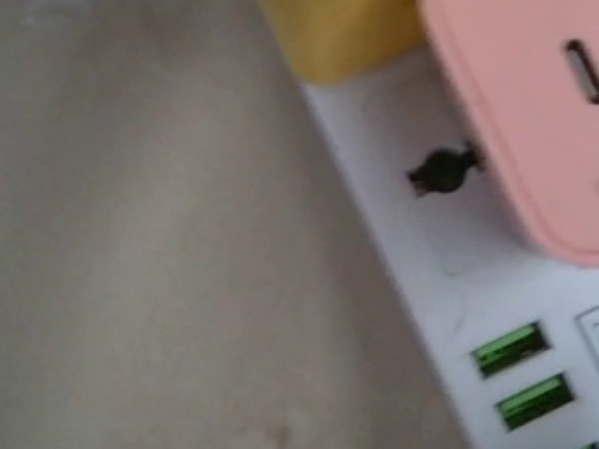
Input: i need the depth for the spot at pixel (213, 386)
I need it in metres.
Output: 0.159 m.
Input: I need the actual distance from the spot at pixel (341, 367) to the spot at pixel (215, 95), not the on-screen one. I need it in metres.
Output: 0.063 m.
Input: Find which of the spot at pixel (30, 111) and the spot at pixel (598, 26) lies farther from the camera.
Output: The spot at pixel (30, 111).
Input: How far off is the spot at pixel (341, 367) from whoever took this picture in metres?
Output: 0.157 m.
